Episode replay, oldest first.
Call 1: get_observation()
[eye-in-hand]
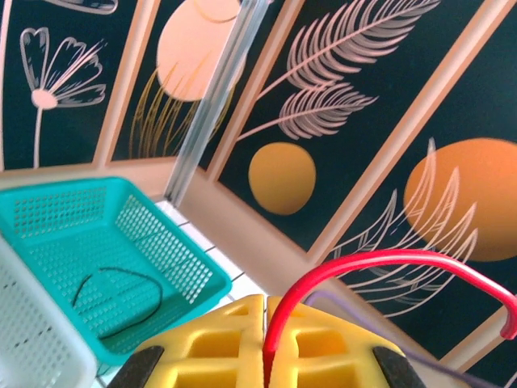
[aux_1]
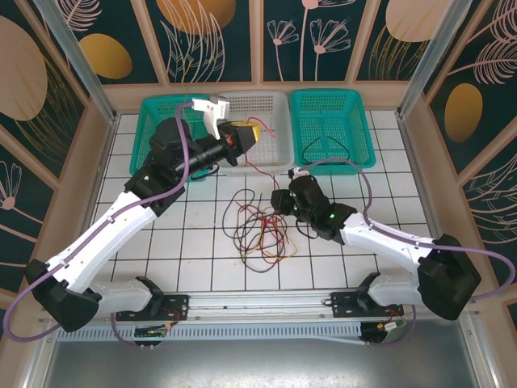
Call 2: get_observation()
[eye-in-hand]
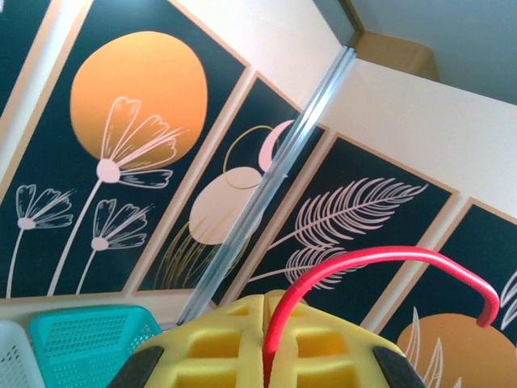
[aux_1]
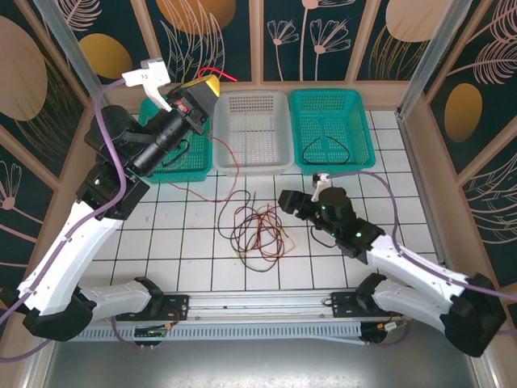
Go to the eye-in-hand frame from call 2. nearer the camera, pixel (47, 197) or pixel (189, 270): pixel (47, 197)
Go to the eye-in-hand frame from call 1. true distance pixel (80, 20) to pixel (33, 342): 18 inches
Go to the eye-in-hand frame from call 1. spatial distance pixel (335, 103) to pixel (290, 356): 27 inches
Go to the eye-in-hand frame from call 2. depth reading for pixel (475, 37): 84 inches
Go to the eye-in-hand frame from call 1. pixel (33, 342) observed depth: 15 inches
